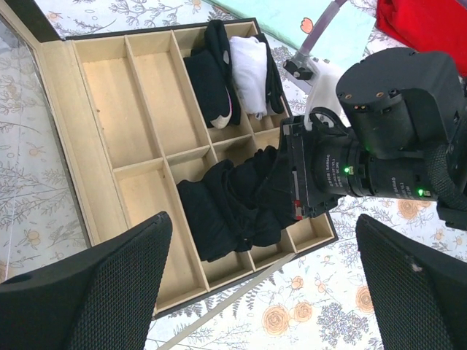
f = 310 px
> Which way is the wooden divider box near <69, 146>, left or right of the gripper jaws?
Left.
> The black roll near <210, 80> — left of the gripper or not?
Yes.
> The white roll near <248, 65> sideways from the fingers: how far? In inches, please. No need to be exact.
1 inch to the left.
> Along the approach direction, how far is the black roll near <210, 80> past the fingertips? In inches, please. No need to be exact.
10 inches.
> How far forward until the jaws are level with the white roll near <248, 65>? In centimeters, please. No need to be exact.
28 centimeters.
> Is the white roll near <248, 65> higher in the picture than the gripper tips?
Yes.
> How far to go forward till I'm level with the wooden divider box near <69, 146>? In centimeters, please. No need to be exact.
15 centimeters.
